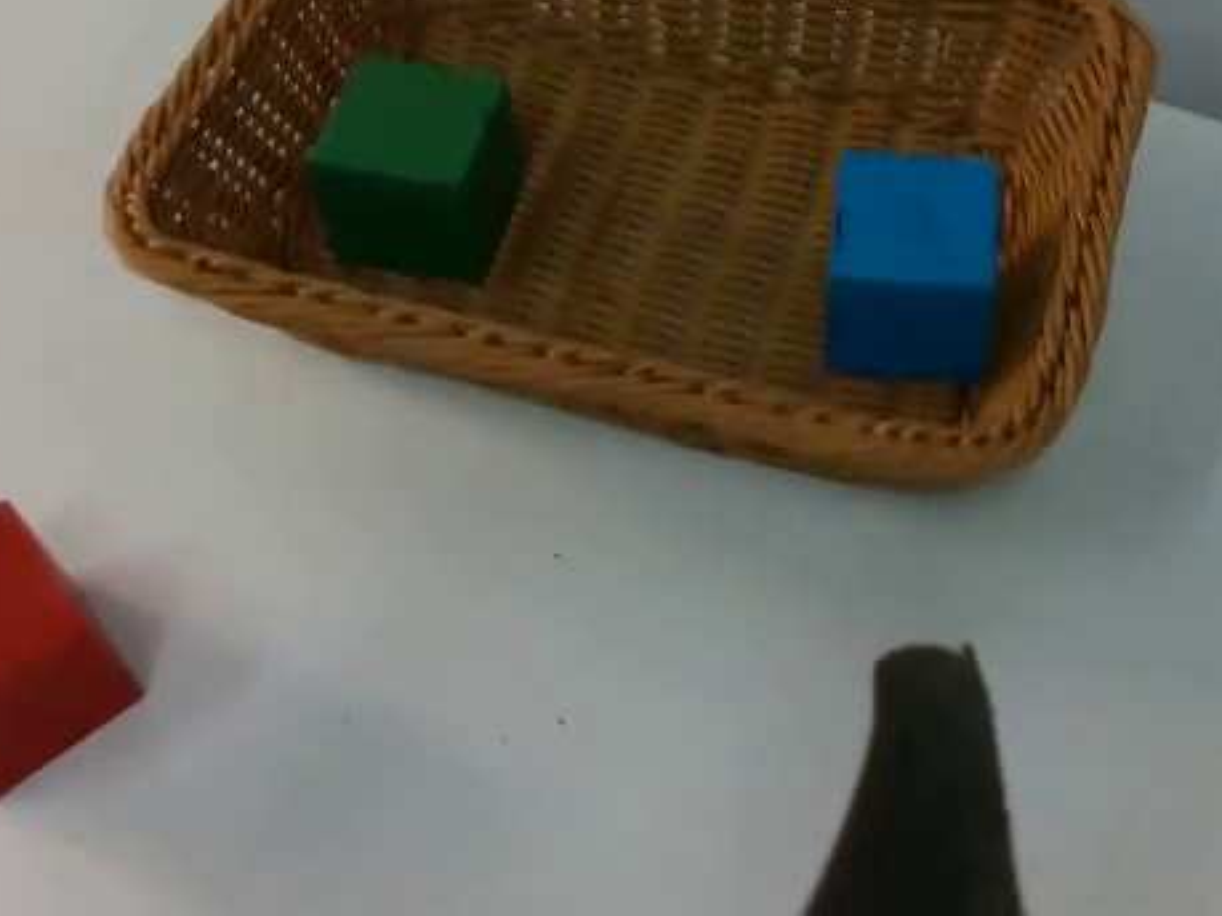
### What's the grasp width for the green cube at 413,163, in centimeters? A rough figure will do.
The green cube at 413,163: about 7 centimeters.

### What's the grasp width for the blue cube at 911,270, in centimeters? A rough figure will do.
The blue cube at 911,270: about 5 centimeters.

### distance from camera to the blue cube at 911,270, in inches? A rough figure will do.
Close to 18 inches.

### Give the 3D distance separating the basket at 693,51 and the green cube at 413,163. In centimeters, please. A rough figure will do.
Close to 13 centimeters.

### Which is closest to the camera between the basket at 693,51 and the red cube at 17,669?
The red cube.

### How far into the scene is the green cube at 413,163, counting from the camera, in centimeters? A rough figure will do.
Maybe 49 centimeters.

